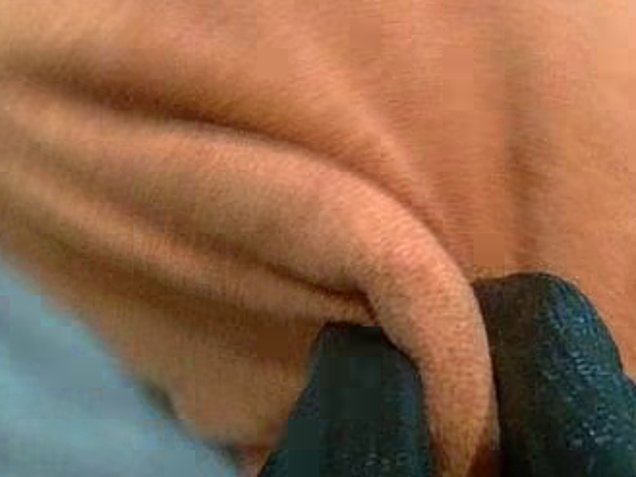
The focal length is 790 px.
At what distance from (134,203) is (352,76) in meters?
0.029

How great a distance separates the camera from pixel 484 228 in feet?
0.318

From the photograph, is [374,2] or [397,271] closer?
[397,271]

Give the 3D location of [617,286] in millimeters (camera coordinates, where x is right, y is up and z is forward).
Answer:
(38, -6, 97)

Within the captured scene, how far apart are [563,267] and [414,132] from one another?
26 millimetres

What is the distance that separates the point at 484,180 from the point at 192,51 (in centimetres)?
3.8

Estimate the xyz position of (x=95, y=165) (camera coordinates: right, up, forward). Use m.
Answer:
(-0.025, 0.008, 0.090)

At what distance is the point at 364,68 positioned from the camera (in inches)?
3.65

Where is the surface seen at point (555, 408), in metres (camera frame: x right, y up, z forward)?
(0.020, -0.015, 0.065)

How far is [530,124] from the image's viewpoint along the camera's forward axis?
0.101m

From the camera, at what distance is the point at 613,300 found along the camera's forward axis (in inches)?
3.82

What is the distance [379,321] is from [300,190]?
0.051 feet

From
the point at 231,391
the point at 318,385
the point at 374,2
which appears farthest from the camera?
the point at 231,391

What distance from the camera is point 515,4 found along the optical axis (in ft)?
0.337

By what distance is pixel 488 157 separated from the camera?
98mm

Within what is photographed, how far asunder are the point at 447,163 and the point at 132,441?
16.8 cm

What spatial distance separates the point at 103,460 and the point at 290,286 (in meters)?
0.165

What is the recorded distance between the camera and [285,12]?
0.091 metres

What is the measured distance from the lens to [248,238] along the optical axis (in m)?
0.082

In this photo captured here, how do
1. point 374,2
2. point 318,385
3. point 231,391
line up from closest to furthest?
point 318,385, point 374,2, point 231,391

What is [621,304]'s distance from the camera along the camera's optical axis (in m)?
0.097

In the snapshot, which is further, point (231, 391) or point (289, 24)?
point (231, 391)
